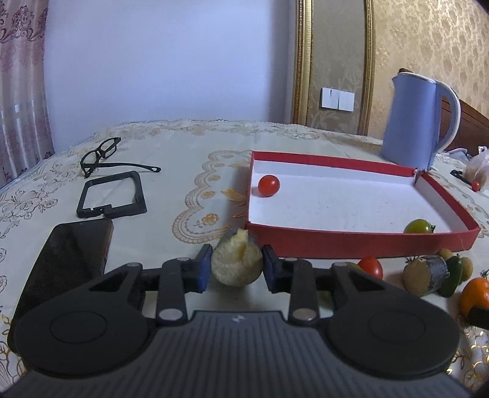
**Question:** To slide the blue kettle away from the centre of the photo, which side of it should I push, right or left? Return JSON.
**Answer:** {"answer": "left"}

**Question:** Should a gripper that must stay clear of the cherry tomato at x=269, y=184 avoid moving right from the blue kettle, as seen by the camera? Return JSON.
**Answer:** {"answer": "no"}

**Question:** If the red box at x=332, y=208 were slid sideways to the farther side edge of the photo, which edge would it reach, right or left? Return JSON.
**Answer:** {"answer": "left"}

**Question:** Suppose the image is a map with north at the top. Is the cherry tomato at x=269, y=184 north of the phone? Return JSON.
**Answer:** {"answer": "yes"}

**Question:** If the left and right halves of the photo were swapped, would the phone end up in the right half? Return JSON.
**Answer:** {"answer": "yes"}

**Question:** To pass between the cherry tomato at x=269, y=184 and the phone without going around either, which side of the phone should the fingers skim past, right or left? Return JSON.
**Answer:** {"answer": "right"}

